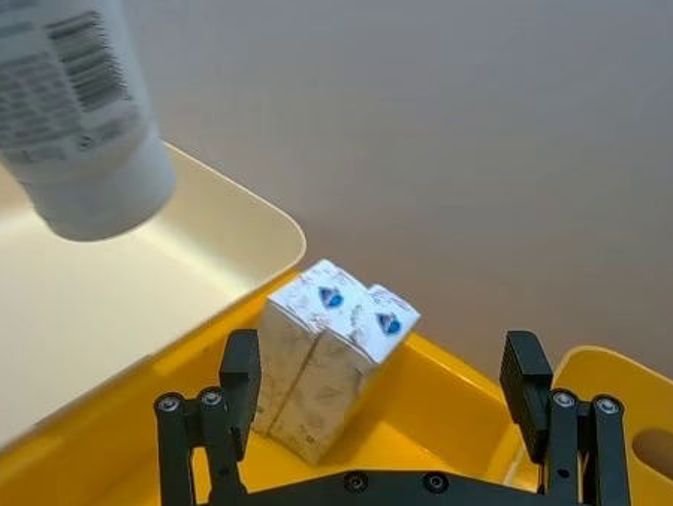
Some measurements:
Q1. Depth estimate for the cartons at column 328, row 349, please. Don't use digits.
A1. thirty-two centimetres

Q2. Depth estimate for the spot at pixel column 259, row 301, please. Don't use digits.
A2. thirty-seven centimetres

Q3. Depth estimate for the spot at pixel column 328, row 422, please. Don't use digits.
A3. thirty-four centimetres

Q4. Depth estimate for the spot at pixel column 624, row 490, please. Don't use digits.
A4. thirteen centimetres

